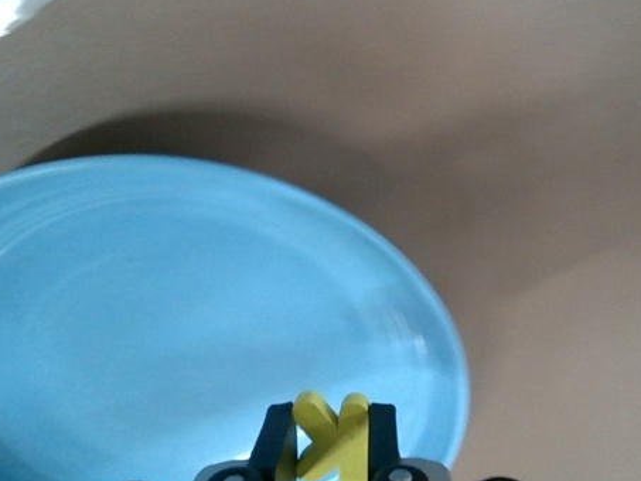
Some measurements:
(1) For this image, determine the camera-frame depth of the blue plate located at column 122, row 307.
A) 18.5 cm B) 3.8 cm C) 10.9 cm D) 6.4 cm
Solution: A)
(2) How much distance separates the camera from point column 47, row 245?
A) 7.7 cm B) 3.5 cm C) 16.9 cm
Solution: C)
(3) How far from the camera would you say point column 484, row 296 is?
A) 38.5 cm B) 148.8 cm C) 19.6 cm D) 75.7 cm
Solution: C)
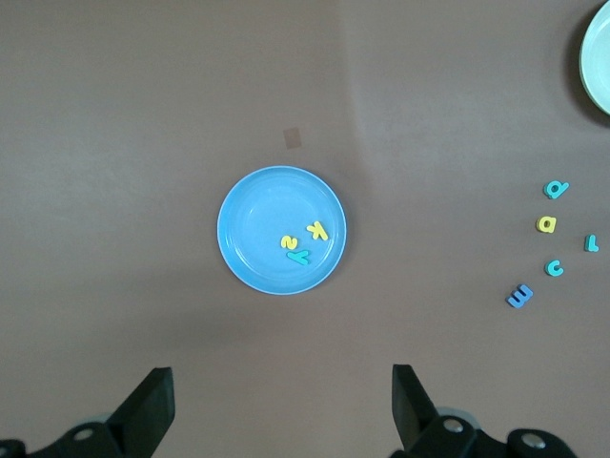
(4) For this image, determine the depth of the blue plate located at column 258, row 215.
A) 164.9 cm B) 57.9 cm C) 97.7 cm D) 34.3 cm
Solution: B)
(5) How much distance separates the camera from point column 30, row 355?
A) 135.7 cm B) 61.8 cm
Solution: B)
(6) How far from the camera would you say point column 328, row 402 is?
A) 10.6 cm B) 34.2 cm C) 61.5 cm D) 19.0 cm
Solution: C)
